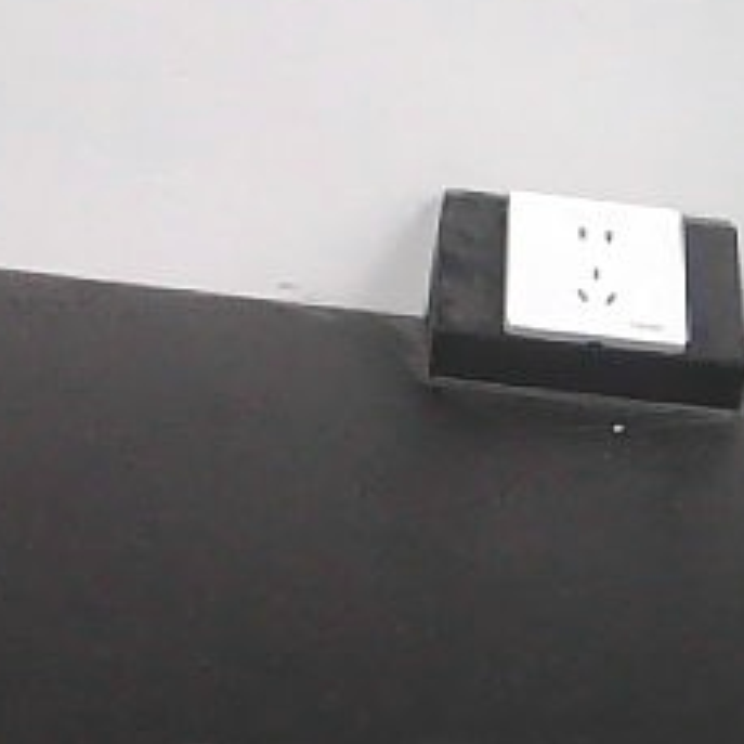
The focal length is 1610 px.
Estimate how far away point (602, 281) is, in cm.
75.2
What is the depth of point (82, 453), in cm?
60.9
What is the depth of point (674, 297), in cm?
75.4
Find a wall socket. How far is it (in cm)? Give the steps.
Position in the image: (599, 271)
Opposite edges: (504, 262), (688, 282)
Span in pixels = √((688 − 504)² + (282 − 262)²) = 185 px
True span ≈ 8.8 cm
Depth = focal length × true span ÷ span in pixels = 1610 × 8.8 ÷ 185 = 76.6 cm
